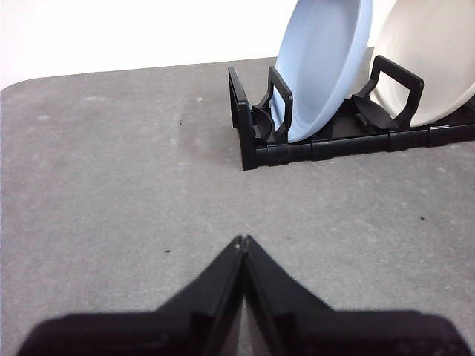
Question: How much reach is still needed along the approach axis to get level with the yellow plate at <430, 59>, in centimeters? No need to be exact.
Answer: 33

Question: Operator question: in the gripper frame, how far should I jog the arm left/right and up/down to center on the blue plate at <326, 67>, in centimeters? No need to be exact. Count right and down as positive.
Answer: [9, -6]

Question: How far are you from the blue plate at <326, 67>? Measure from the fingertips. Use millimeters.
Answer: 305

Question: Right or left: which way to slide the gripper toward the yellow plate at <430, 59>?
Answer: right

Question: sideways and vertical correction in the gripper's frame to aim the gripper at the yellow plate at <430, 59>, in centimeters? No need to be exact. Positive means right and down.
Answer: [22, -6]

